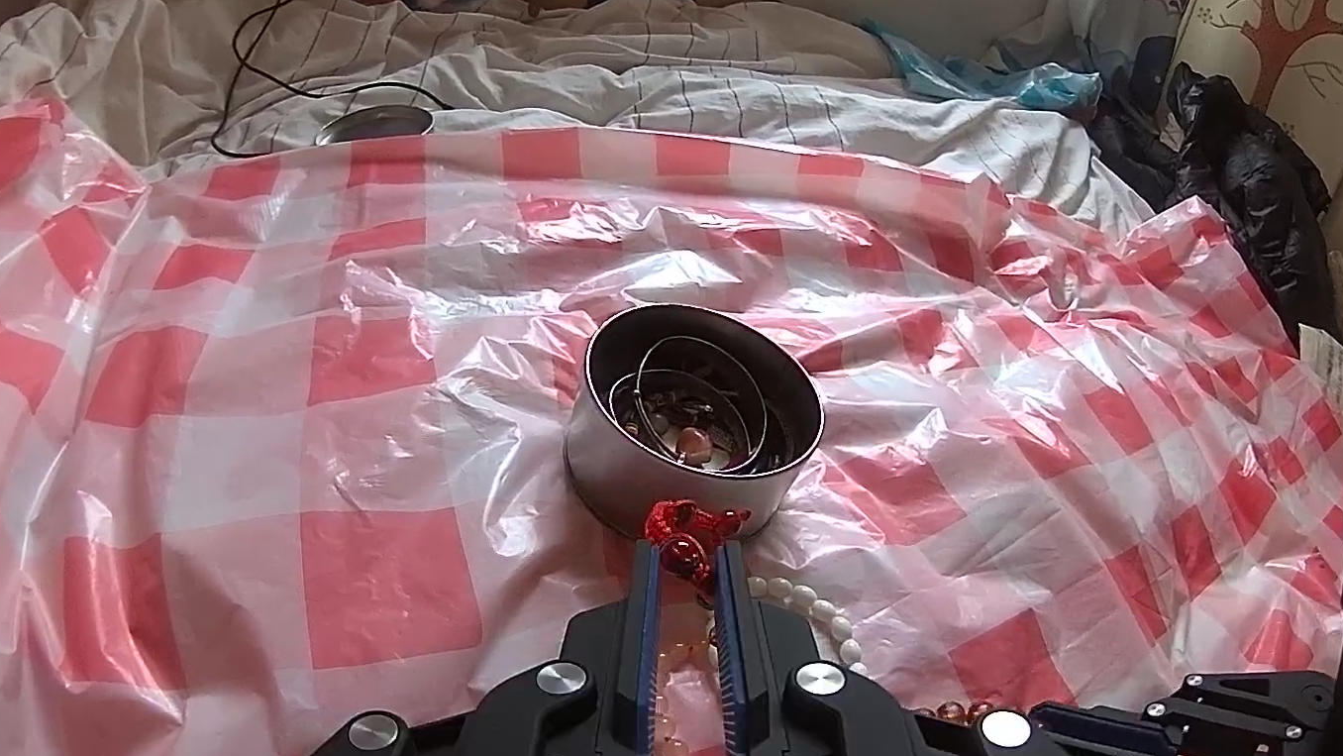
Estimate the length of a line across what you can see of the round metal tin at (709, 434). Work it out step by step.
True span ≈ 9.5 cm
Edges: (577, 398), (808, 461)
Span in the image = sqrt((808 - 577)^2 + (461 - 398)^2) = 239 px
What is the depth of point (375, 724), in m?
0.067
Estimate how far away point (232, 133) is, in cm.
39.6
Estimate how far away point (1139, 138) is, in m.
0.817
